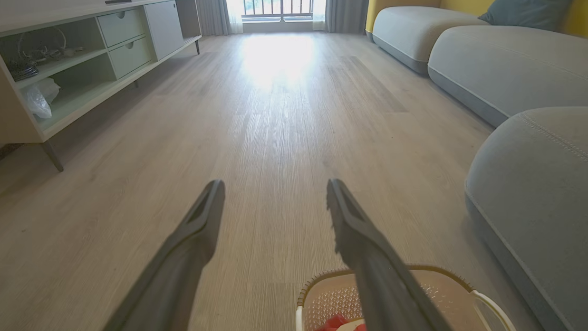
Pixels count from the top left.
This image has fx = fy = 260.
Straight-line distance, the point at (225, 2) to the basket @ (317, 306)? 347.5 centimetres
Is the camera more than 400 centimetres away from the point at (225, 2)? No
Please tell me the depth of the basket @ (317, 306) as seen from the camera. 46.4 centimetres
